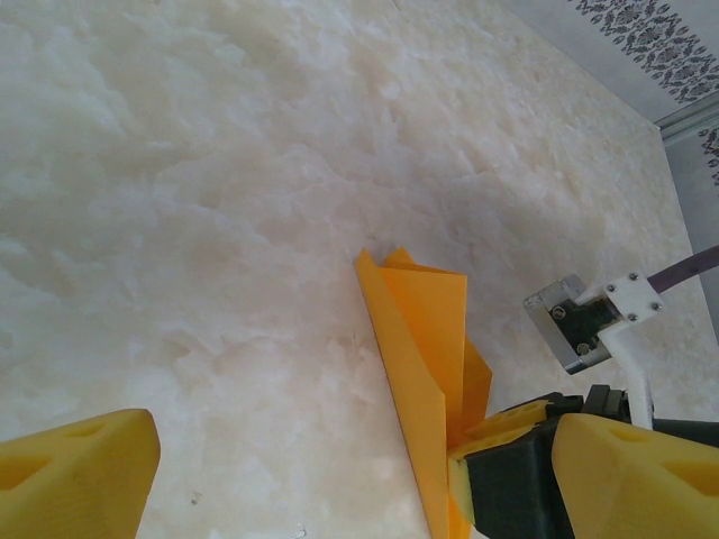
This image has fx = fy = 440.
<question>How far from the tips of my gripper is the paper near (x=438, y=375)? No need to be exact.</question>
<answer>0.16 metres.</answer>
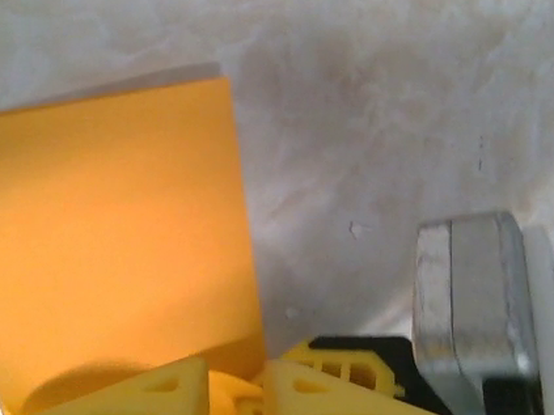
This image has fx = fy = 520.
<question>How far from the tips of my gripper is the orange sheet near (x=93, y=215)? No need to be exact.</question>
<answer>0.09 metres.</answer>
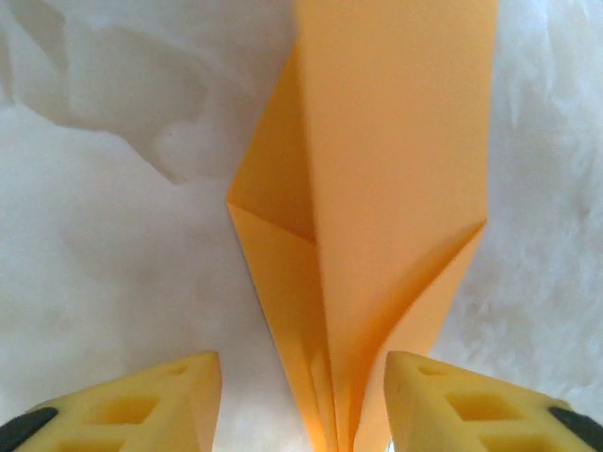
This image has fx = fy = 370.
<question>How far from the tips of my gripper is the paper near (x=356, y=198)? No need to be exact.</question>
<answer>0.05 metres.</answer>
